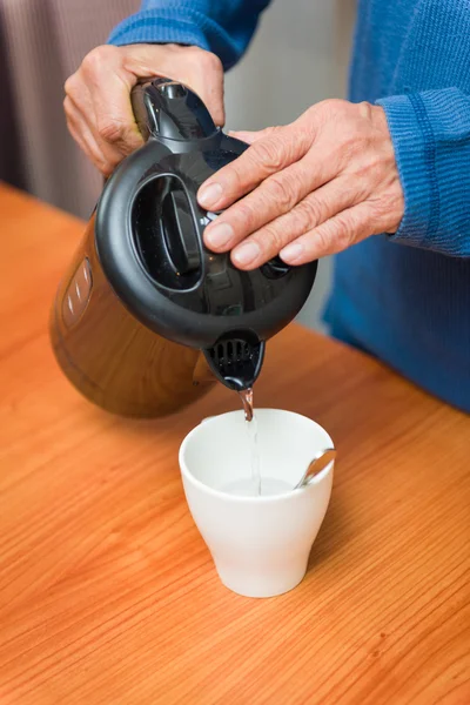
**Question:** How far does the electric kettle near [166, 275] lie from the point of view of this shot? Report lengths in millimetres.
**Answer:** 760 millimetres

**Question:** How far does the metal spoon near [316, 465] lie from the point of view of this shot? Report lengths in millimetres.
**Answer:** 804 millimetres

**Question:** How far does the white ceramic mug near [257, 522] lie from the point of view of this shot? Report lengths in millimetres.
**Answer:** 785 millimetres

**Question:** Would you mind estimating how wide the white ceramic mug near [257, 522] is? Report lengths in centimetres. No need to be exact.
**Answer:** 9 centimetres

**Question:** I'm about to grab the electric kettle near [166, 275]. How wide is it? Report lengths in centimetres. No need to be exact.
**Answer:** 20 centimetres

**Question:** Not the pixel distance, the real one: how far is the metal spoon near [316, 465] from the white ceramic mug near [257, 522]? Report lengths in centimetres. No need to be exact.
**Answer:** 5 centimetres

